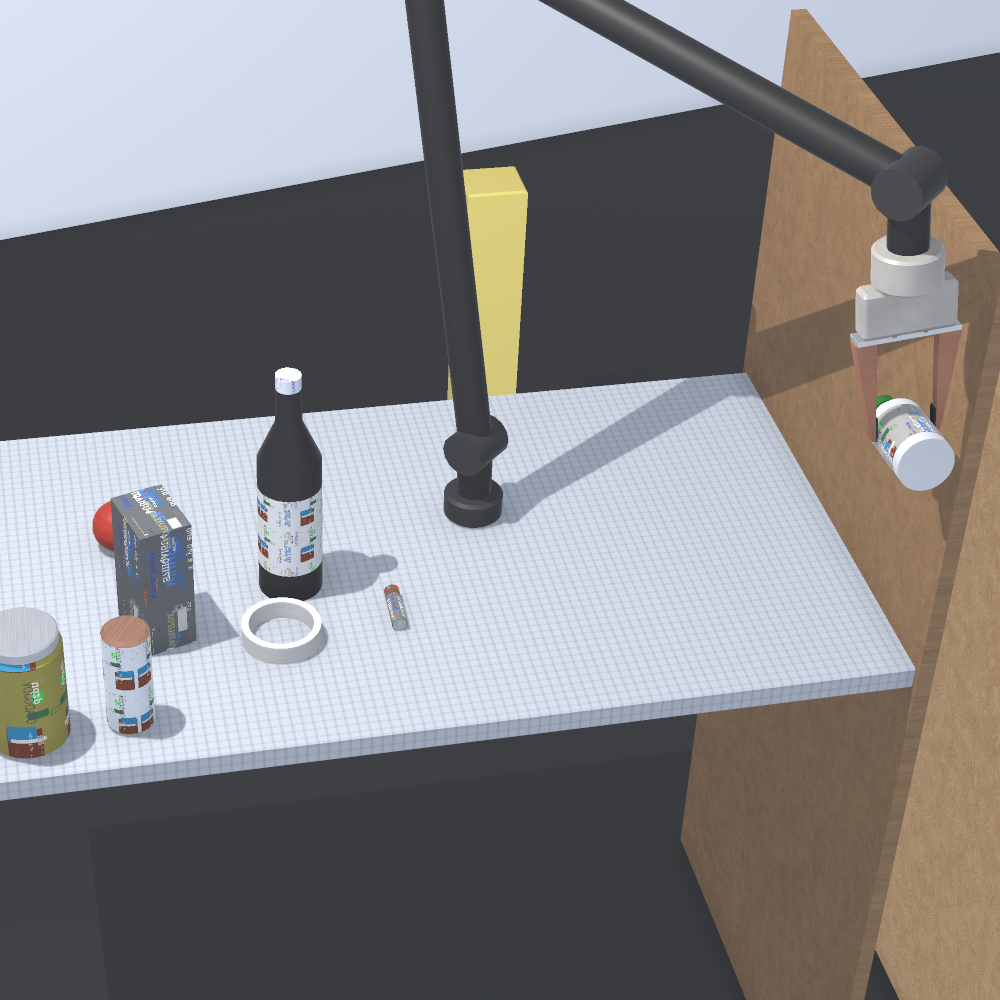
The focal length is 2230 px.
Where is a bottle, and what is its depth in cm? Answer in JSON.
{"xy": [289, 499], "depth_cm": 256.9}
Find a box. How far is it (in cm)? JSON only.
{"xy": [155, 566], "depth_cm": 250.0}
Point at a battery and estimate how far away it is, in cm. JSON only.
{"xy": [395, 607], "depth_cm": 263.5}
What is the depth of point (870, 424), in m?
2.361
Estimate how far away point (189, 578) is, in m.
2.536
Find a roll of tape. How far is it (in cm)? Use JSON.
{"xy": [281, 650], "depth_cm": 255.8}
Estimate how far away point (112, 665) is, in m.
2.403
